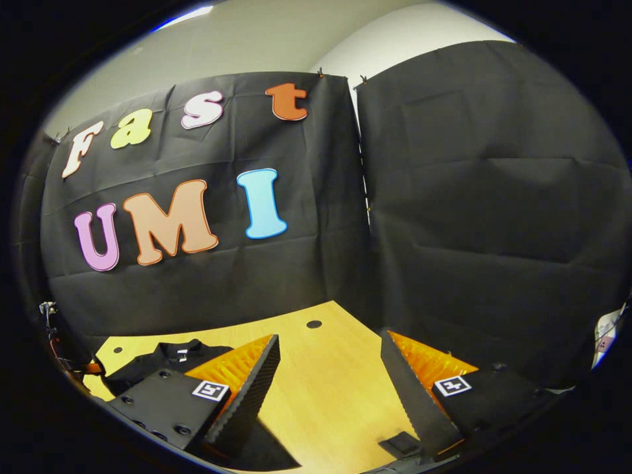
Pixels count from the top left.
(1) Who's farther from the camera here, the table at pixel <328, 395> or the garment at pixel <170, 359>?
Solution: The garment
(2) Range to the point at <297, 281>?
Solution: 873 mm
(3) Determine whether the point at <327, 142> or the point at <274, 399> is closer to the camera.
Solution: The point at <274, 399>
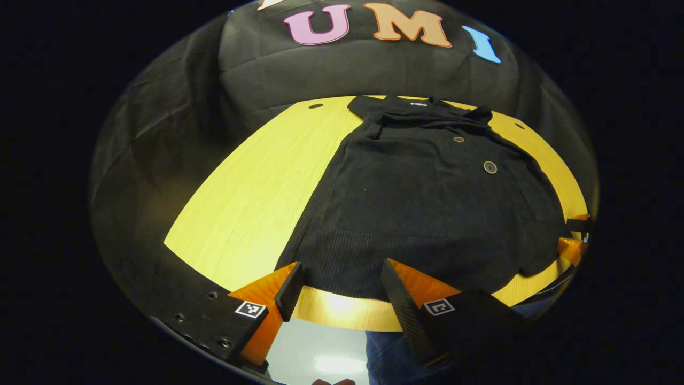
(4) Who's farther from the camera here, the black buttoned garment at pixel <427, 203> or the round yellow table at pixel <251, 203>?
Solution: The round yellow table
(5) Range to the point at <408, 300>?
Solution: 76 mm
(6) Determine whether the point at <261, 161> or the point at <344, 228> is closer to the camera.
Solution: The point at <344, 228>
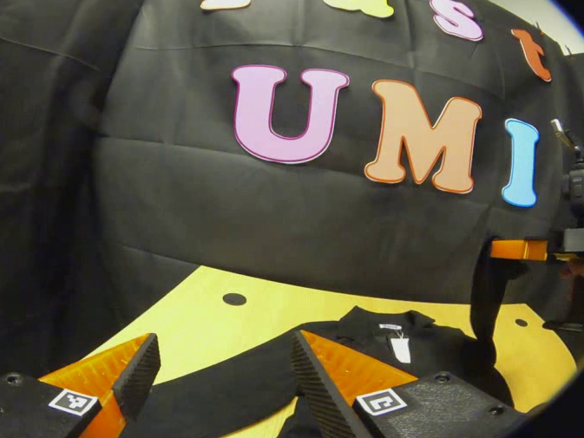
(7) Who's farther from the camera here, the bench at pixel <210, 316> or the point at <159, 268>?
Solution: The point at <159, 268>
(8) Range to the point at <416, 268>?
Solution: 723 mm
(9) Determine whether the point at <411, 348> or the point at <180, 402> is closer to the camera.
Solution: The point at <180, 402>
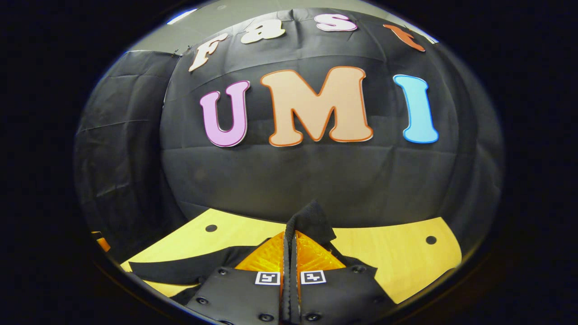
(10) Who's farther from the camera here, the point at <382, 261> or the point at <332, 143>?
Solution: The point at <332, 143>
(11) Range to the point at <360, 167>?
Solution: 459 mm
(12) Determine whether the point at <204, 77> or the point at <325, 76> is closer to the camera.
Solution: The point at <325, 76>
